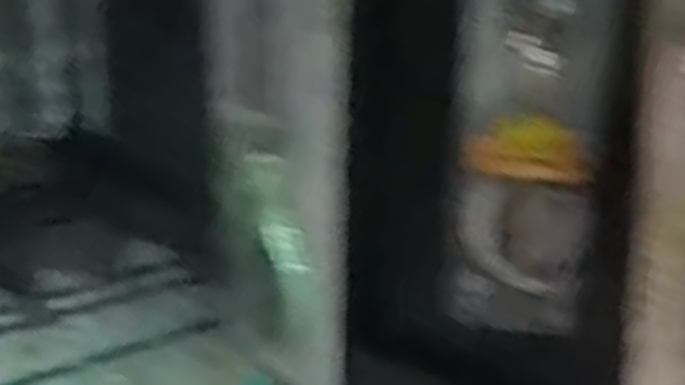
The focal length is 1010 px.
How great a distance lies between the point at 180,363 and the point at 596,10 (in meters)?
0.349

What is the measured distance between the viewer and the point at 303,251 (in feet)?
1.611

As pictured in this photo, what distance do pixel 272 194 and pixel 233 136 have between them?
0.043m

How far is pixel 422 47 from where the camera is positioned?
0.591 meters

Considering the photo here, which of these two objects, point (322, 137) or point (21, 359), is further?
point (21, 359)

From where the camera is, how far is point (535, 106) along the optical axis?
487 millimetres

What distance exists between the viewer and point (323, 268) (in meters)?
0.487

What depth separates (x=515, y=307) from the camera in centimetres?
54.1

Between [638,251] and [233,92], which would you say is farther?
[233,92]

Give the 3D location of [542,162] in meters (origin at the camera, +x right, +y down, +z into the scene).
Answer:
(0.098, -0.015, 0.498)

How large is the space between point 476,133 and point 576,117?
0.049 m

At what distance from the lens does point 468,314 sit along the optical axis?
0.541 m

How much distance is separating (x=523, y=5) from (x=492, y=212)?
10.5 cm

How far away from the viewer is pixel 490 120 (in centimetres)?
49.3

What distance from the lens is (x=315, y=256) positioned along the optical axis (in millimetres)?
485

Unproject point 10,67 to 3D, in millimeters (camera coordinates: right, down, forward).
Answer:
(-176, -66, 536)

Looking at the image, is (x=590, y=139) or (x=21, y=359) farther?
(x=21, y=359)

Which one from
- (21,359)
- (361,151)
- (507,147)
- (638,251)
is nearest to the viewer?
(638,251)

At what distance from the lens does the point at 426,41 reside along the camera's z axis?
1.942 feet

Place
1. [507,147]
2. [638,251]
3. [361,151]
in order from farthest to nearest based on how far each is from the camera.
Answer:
[361,151] > [507,147] > [638,251]

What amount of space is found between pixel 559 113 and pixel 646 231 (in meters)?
0.077

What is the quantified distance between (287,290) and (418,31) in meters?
0.180

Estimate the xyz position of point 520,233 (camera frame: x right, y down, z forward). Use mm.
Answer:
(90, 21, 514)
